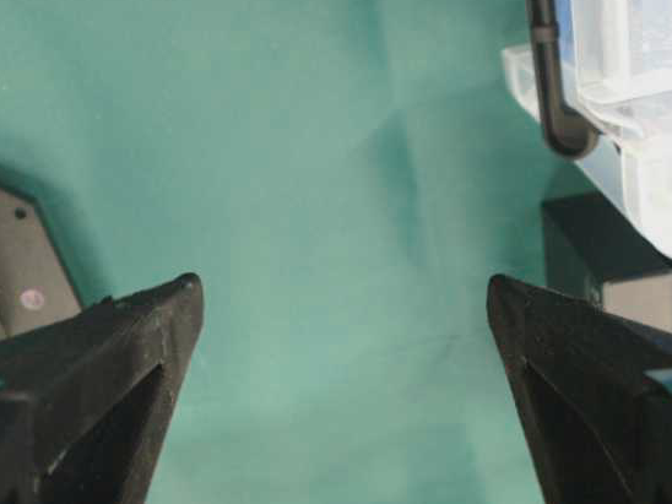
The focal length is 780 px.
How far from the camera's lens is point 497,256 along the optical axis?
424 mm

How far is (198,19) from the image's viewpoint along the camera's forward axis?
355 millimetres

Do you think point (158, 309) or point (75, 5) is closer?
point (158, 309)

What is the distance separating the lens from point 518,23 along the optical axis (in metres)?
0.370

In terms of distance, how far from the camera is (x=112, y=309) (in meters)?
0.135

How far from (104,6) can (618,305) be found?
0.264 meters

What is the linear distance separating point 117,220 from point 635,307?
25.1 centimetres

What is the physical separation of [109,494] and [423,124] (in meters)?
0.291

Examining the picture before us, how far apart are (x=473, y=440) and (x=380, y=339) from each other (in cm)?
9.8

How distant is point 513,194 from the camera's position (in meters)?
0.408

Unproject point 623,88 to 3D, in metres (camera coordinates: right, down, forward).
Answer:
(0.080, -0.045, 0.217)

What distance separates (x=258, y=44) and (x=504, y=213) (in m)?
0.155

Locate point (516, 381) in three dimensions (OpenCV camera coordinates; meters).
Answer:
(0.034, 0.024, 0.145)

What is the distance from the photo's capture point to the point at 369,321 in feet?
1.426

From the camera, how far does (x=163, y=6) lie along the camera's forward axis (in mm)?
351

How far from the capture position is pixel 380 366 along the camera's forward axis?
0.448m

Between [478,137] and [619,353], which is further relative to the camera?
[478,137]

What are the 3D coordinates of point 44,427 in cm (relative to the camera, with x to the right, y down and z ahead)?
(-3.7, 2.2, 9.8)

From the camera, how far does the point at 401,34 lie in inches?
14.42

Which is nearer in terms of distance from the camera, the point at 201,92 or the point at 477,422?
the point at 201,92

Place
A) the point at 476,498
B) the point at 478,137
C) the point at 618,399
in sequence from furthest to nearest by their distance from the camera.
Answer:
1. the point at 476,498
2. the point at 478,137
3. the point at 618,399

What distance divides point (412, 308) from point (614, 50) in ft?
0.780

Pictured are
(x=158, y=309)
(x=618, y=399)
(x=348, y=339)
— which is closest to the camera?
(x=618, y=399)
